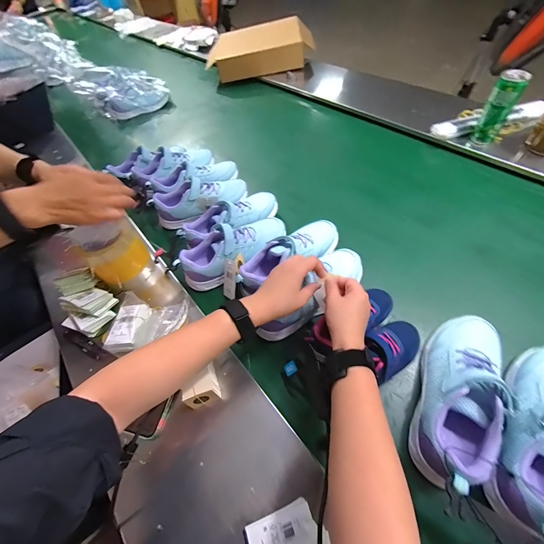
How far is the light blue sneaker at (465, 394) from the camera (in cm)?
36.4
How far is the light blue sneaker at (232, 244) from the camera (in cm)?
55.3
